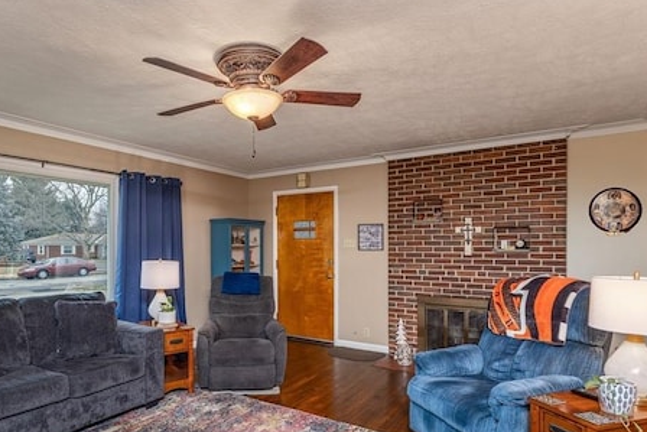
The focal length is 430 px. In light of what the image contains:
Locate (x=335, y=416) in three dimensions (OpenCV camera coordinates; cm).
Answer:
(9, 151, 319)

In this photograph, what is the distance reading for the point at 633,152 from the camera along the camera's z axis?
413cm

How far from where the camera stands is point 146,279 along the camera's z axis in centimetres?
375

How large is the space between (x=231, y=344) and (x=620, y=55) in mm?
3352

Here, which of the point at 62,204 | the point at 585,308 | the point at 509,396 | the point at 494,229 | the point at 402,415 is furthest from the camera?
the point at 494,229

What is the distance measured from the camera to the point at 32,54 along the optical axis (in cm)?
231

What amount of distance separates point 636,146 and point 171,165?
14.9ft

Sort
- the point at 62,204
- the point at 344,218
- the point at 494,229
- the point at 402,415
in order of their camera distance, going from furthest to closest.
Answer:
the point at 344,218
the point at 494,229
the point at 62,204
the point at 402,415

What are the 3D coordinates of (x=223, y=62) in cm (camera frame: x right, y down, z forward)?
(-55, -82, 234)

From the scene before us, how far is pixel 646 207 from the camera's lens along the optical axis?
4049 mm

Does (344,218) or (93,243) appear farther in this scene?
(344,218)

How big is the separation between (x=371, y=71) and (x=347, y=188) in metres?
2.84

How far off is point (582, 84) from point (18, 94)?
383 centimetres

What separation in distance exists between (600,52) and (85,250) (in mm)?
4292

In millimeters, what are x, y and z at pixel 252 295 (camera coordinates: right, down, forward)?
(-729, 803, 4275)

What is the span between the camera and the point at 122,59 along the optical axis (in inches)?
95.8

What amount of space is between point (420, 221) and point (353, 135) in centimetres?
140

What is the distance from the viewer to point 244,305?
421 centimetres

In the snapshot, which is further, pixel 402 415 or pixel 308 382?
pixel 308 382

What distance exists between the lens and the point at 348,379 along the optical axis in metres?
4.13

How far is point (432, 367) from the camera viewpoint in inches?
115

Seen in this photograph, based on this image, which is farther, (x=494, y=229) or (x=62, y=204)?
(x=494, y=229)

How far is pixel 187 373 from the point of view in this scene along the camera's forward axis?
3702 mm
